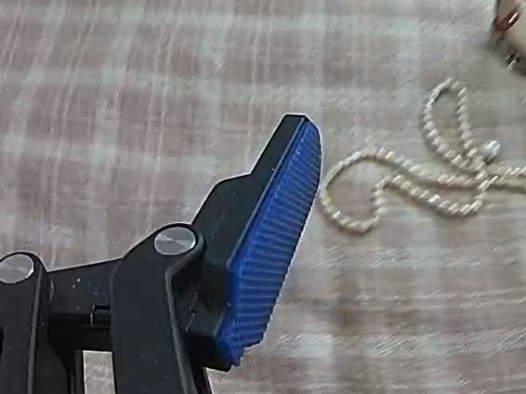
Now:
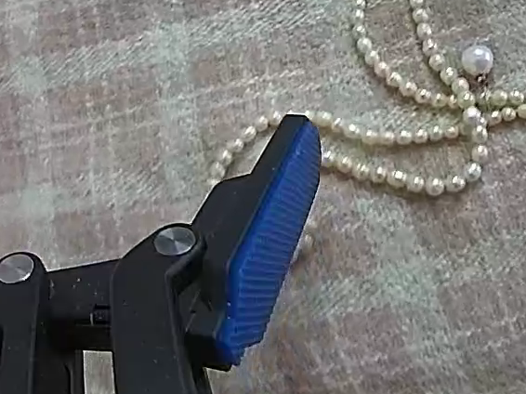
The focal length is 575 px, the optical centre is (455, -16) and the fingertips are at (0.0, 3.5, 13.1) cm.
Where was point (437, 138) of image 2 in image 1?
[458, 185]
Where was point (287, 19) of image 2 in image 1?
[386, 103]
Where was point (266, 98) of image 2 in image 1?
[367, 143]
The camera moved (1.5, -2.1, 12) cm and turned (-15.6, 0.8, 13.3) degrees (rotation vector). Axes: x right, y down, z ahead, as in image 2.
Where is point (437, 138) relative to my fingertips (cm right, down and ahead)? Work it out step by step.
Match in image 1: (458, 185)
Lens distortion: too large to triangulate
Depth by eye ≈ 14.3 cm
Right of the camera = (x - centre x) · depth / focal length = (437 - 455) · 14.3 / 575 = -0.4 cm
Down from the camera = (y - centre y) · depth / focal length = (138 - (-16)) · 14.3 / 575 = 3.8 cm
Offset = (right, down, depth) - fingertips = (-0.4, 3.8, 14.3) - (0.0, 3.5, 13.1) = (-0.4, 0.3, 1.2) cm
Would the fingertips close on that exact spot? maybe
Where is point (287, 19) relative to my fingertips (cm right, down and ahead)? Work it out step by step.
Match in image 1: (386, 103)
Lens distortion: small
Corrected for the turn = (386, 103) rotated by (15.6, -0.8, -13.3) degrees = (390, -41)
Disparity in x = 390 - 287 = 103 px
Pixels from centre = 390 - 455 = -65 px
Depth = (focal length · move right - pixels from centre · move ahead) / disparity = (575 · 1.5 - (-65) · 12) / 103 = (862.5 - (-780)) / 103 = 1642.5 / 103 = 15.9 cm
Right of the camera ≈ -4.8 cm
Down from the camera ≈ 1.0 cm
Offset = (right, down, depth) - fingertips = (-4.8, 1.0, 15.9) - (0.0, 3.5, 13.1) = (-4.8, -2.5, 2.8) cm
Would the fingertips close on that exact spot? no
